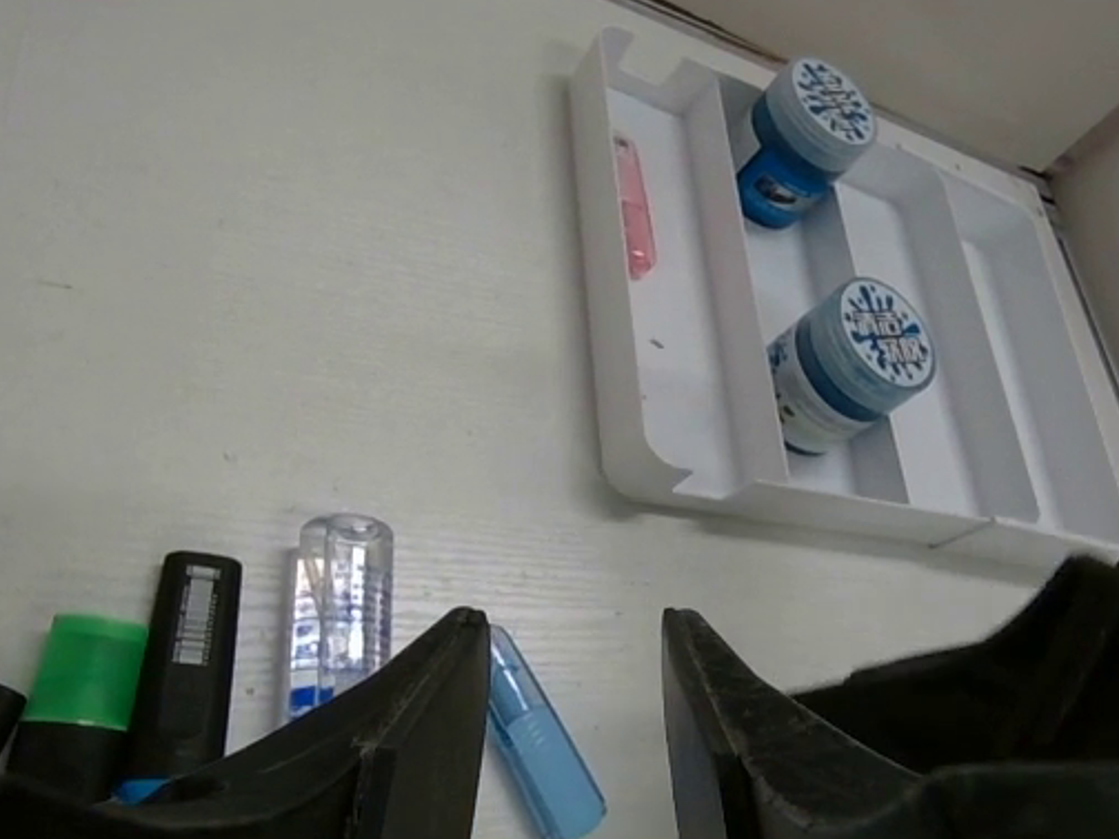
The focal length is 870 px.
Check whether the width of the round blue-lidded jar seen at <855, 356> is under 200 millimetres. Yes
Which object has the greater depth, the black marker seen at <185, 682> or the round blue-lidded jar seen at <855, 356>? Reply in plain English. Of the black marker seen at <185, 682> and the round blue-lidded jar seen at <855, 356>, the one farther from the camera is the round blue-lidded jar.
